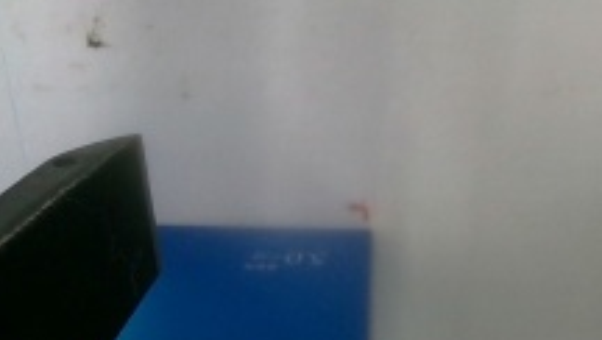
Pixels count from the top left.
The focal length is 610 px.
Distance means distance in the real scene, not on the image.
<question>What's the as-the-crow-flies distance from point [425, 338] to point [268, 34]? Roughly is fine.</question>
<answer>~17 cm</answer>
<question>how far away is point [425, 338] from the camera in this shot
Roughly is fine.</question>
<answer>~30 cm</answer>
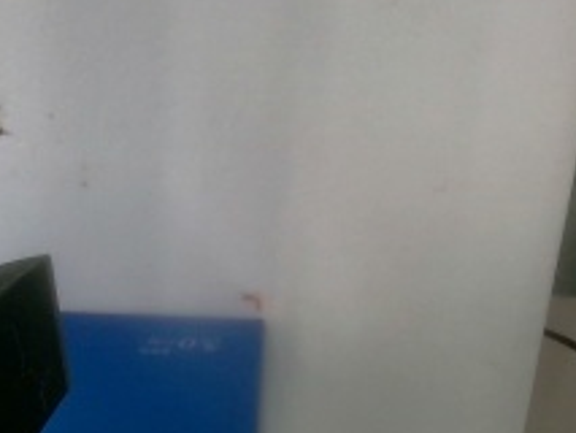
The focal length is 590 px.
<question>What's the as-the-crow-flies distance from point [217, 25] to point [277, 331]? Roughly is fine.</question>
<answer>~14 cm</answer>
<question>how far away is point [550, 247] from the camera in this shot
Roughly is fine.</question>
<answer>~28 cm</answer>
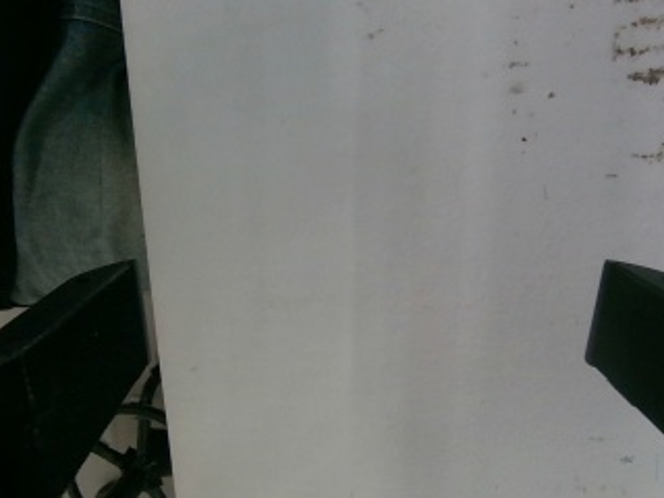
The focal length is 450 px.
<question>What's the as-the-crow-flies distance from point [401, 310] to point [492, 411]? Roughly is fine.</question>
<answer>~7 cm</answer>
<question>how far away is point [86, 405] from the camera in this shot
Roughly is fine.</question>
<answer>~7 cm</answer>
